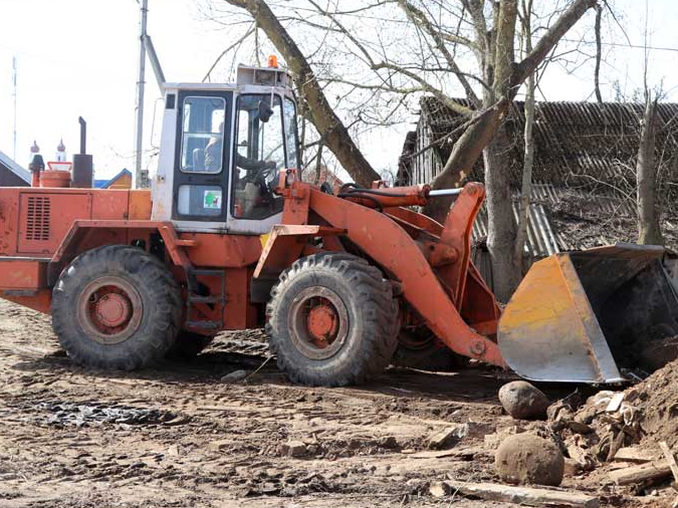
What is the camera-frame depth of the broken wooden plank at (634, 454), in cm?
587.1
